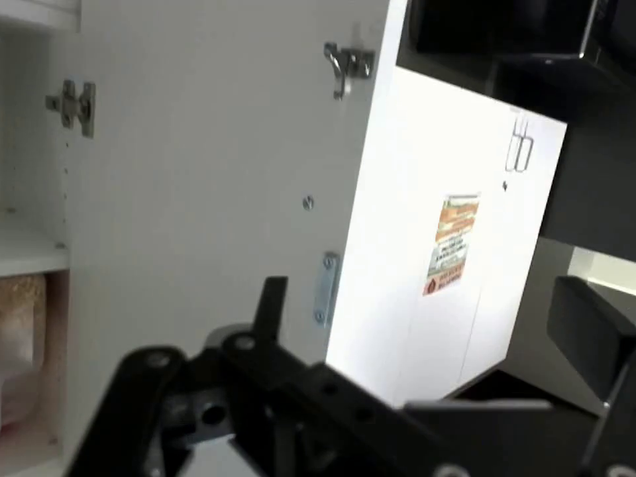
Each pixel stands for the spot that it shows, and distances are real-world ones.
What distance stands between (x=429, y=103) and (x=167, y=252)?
0.75 meters

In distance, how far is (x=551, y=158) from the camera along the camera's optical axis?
163.0 centimetres

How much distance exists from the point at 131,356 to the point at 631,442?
3.77 inches

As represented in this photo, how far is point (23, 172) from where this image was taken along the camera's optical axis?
2.231 feet

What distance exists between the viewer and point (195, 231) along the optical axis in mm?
420

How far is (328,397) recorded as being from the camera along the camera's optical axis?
0.290 ft

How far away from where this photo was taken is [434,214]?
1.17 m

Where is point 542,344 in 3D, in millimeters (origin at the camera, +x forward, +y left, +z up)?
(2496, -1160, -551)

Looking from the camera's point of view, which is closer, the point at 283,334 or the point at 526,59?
the point at 283,334

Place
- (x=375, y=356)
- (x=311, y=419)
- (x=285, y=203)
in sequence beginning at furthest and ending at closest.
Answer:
(x=375, y=356)
(x=285, y=203)
(x=311, y=419)

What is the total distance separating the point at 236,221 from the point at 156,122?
0.14 m

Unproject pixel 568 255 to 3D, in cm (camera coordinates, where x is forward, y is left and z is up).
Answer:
(257.4, -133.9, -9.0)

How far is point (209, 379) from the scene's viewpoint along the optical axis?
4.37 inches

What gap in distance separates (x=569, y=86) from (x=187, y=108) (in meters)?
1.53

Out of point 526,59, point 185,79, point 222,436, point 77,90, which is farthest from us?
point 526,59

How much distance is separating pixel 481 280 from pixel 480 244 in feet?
0.45

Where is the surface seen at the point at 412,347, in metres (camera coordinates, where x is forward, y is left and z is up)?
(1.285, -0.251, -0.289)

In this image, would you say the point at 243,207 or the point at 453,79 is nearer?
the point at 243,207

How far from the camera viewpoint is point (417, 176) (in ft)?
3.51

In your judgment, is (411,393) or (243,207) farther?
(411,393)

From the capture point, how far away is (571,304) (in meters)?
0.14

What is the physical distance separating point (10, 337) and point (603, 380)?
64.0cm

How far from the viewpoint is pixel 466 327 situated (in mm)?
1521
